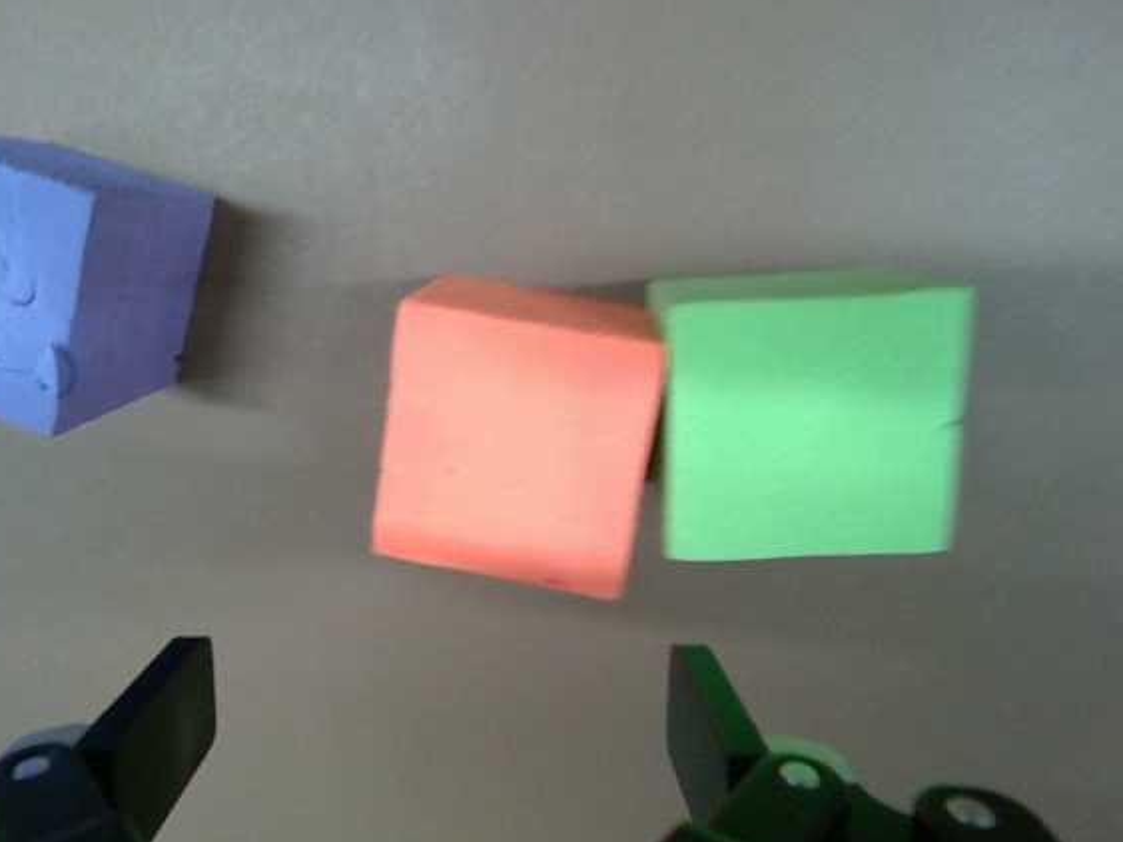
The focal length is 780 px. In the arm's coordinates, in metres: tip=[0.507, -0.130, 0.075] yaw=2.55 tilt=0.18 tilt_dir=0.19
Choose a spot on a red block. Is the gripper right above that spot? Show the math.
Red block: pixel (527, 392)
Going straight down, the gripper lands at: (490, 533)
Error right in the image ≈ 0.017 m
Error up in the image ≈ 0.059 m
Image right, in the arm's axes = (cos(yaw), sin(yaw)) = (cos(2.55), sin(2.55)) = (-0.830, 0.558)
Image up, in the arm's axes = (-sin(yaw), cos(yaw)) = (-0.558, -0.830)
Move = error right * image right + error up * image up = 0.017 * (-0.830, 0.558) + 0.059 * (-0.558, -0.830) = (-0.047, -0.039) m
Target = tip + move = (0.507, -0.130) + (-0.047, -0.039) = (0.460, -0.169) m
Length of the move = sqrt((-0.047)^2 + (-0.039)^2) = 0.061 m
Lined up (within 0.02 m)? 0.061 >= 0.02, so no
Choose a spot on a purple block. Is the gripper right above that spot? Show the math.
Purple block: pixel (26, 272)
Going straight down, the gripper lands at: (490, 533)
Error right in the image ≈ -0.100 m
Error up in the image ≈ 0.087 m
Image right, in the arm's axes = (cos(yaw), sin(yaw)) = (cos(2.55), sin(2.55)) = (-0.830, 0.558)
Image up, in the arm's axes = (-sin(yaw), cos(yaw)) = (-0.558, -0.830)
Move = error right * image right + error up * image up = -0.100 * (-0.830, 0.558) + 0.087 * (-0.558, -0.830) = (0.034, -0.128) m
Target = tip + move = (0.507, -0.130) + (0.034, -0.128) = (0.541, -0.258) m
Length of the move = sqrt(0.034^2 + (-0.128)^2) = 0.132 m
Lined up (within 0.02 m)? 0.132 >= 0.02, so no
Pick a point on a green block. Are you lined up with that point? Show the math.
Green block: pixel (818, 384)
Going straight down, the gripper lands at: (490, 533)
Error right in the image ≈ 0.078 m
Error up in the image ≈ 0.062 m
Image right, in the arm's axes = (cos(yaw), sin(yaw)) = (cos(2.55), sin(2.55)) = (-0.830, 0.558)
Image up, in the arm's axes = (-sin(yaw), cos(yaw)) = (-0.558, -0.830)
Move = error right * image right + error up * image up = 0.078 * (-0.830, 0.558) + 0.062 * (-0.558, -0.830) = (-0.099, -0.008) m
Target = tip + move = (0.507, -0.130) + (-0.099, -0.008) = (0.408, -0.138) m
Length of the move = sqrt((-0.099)^2 + (-0.008)^2) = 0.099 m
Lined up (within 0.02 m)? 0.099 >= 0.02, so no
